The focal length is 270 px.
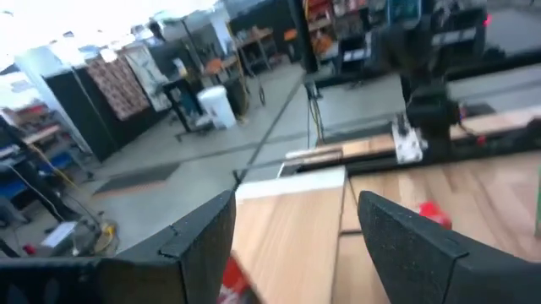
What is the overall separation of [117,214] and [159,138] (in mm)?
2432

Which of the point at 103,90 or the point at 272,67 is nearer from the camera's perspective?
the point at 103,90

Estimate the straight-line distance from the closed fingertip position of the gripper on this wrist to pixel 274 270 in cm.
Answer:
22.8

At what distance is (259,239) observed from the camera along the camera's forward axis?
1.189ft

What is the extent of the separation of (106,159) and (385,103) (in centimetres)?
478.3

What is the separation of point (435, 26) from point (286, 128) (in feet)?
9.991

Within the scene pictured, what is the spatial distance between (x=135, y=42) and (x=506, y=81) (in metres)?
5.642

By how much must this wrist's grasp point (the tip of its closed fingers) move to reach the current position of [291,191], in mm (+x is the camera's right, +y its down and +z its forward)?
(19, 39, 322)

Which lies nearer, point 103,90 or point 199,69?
point 199,69

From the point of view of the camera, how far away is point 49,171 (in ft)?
8.620

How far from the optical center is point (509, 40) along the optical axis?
84.6 cm

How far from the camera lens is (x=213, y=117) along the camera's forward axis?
13.762 ft

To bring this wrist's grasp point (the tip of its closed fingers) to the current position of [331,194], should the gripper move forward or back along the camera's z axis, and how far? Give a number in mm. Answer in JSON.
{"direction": "forward", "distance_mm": 279}

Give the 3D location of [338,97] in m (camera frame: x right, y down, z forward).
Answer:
(0.876, -0.763, 3.658)

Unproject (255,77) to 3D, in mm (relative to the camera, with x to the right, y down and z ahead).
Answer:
(-384, -1726, 6108)

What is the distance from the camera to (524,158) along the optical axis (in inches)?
20.01

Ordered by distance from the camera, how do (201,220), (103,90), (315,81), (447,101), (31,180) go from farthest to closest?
(103,90) → (31,180) → (315,81) → (447,101) → (201,220)

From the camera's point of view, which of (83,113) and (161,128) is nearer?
(83,113)

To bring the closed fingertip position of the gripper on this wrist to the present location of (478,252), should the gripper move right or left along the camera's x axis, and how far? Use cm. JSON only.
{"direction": "right", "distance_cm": 3.6}

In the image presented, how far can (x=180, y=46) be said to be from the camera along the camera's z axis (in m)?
4.101

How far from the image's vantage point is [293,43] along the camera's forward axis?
18.686 ft

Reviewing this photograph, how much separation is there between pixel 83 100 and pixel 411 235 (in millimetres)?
5770

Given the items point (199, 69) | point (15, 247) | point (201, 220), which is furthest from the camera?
point (199, 69)

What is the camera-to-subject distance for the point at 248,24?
17.811 feet

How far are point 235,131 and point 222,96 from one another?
0.561m

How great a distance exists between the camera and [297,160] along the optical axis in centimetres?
81.0

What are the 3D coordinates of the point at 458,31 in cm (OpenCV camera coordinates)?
(23.2, -15.4, 33.8)
